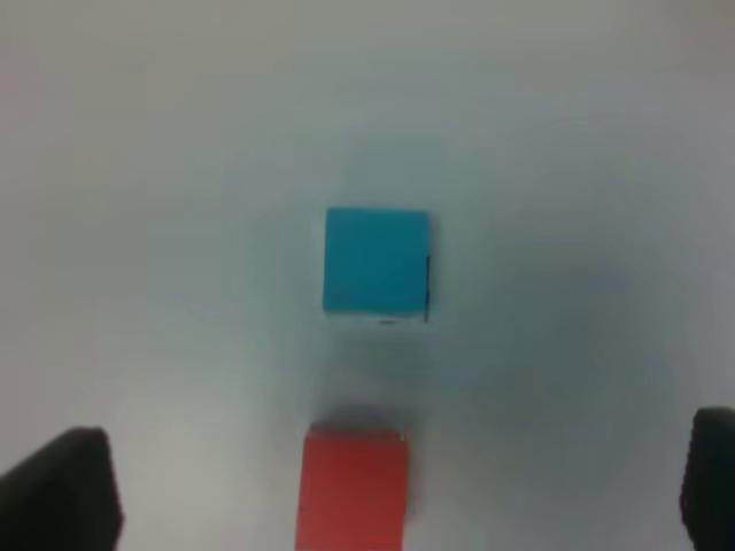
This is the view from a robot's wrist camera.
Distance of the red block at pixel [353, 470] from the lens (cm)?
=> 26.7 cm
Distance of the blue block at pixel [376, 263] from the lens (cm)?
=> 28.1 cm
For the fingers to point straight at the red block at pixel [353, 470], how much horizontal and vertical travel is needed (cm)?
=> Left: 0.5 cm / down: 9.7 cm
